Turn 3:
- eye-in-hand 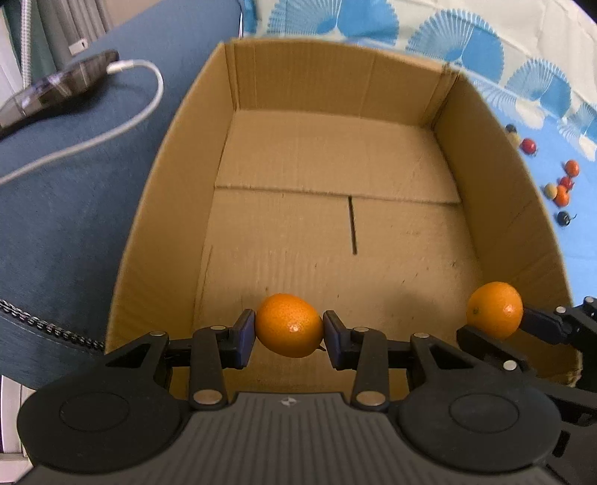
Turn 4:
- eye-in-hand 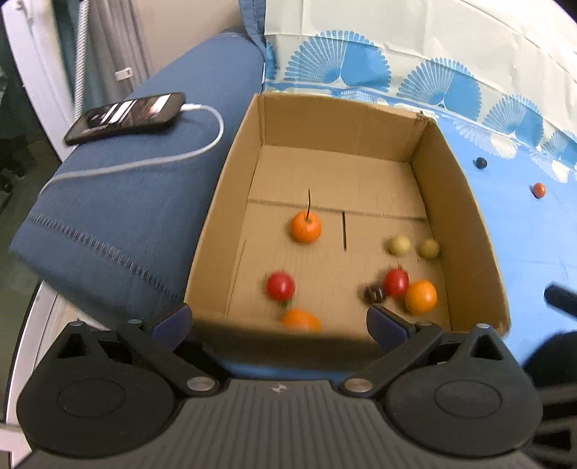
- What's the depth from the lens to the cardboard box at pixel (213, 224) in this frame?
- Around 23.6 cm.
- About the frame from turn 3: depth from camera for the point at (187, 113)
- Around 18.0 cm.
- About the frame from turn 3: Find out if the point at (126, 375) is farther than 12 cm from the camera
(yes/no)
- No.
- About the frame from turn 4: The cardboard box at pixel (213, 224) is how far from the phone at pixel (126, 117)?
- Around 17.8 cm.
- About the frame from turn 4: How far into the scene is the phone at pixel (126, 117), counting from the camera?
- Around 25.3 cm.
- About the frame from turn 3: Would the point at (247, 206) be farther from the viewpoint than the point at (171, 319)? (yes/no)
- Yes.
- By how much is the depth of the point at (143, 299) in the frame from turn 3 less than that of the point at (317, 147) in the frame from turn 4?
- 29.8 cm.
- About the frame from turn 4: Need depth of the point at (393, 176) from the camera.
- Around 40.7 cm.
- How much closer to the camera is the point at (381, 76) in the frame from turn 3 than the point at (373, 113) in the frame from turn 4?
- 9.8 cm.
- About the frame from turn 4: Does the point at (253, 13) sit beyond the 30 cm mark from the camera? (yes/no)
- Yes.
